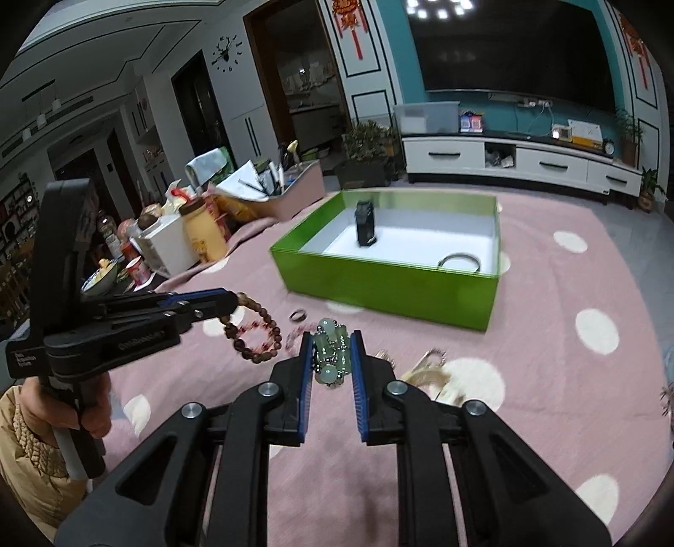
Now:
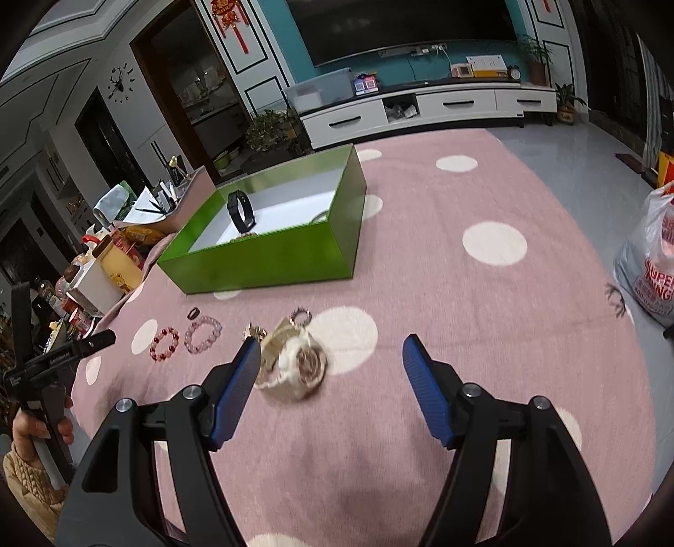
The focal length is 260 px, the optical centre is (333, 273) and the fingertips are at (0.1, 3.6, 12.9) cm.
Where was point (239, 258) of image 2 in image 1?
[368, 277]
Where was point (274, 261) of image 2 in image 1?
[409, 291]
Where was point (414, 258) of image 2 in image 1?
[538, 327]
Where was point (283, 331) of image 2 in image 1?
[424, 371]
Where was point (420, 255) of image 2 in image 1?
[543, 325]
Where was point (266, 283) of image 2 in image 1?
[393, 310]
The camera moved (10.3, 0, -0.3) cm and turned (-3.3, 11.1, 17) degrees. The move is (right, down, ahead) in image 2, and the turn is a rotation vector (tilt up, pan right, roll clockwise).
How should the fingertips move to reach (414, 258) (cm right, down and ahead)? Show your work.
Match in image 1: (538, 327)
Lens distortion: too large to triangulate
Depth ≈ 25.9 cm
Right of the camera ≈ 8.4 cm
Down from the camera ≈ -1.6 cm
Offset = (right, down, depth) − fingertips = (8.4, -1.6, 25.9) − (0.1, 3.6, 12.9) = (8.3, -5.2, 13.0) cm
Between the fingers? no
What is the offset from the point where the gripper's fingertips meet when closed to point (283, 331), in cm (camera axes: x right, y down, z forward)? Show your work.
Match in image 1: (424, 371)
Lens distortion: too large to triangulate
Depth ≈ 22.6 cm
Right of the camera ≈ -4.4 cm
Down from the camera ≈ 5.2 cm
Offset = (right, down, depth) − fingertips = (-4.4, 5.2, 22.6) − (0.1, 3.6, 12.9) = (-4.5, 1.6, 9.7) cm
Between the fingers? no
